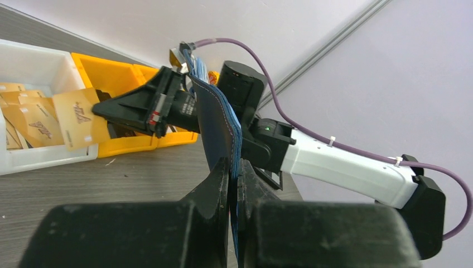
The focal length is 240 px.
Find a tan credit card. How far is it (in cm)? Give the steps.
Pixel: (84, 129)
Edge pixels: (73, 91), (89, 145)
Span in the image = √((89 − 73)² + (145 − 91)²) = 56 px
Actual span ≈ 7.6 cm
Depth = focal length × actual span / span in the image = 240 × 7.6 / 56 = 32.6 cm
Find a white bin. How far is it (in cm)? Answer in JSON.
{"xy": [40, 67], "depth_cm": 38.1}
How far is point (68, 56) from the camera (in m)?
0.391
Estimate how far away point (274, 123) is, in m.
0.378
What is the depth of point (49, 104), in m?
0.385
